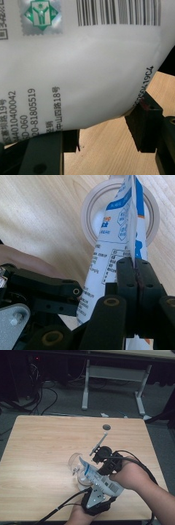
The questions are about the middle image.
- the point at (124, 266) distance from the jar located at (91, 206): 10cm
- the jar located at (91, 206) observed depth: 19cm
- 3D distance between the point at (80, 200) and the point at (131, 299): 23cm
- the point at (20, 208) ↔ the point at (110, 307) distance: 26cm
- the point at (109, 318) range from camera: 6cm
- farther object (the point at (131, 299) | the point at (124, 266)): The point at (124, 266)
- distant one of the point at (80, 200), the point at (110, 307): The point at (80, 200)
